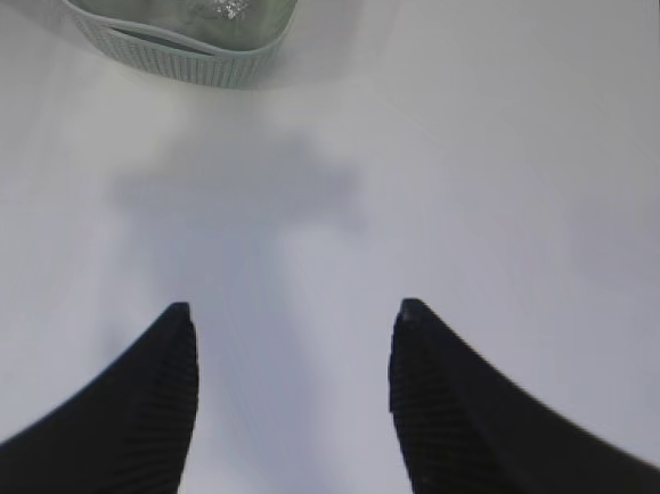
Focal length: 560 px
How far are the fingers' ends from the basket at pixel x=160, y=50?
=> 26.6 centimetres
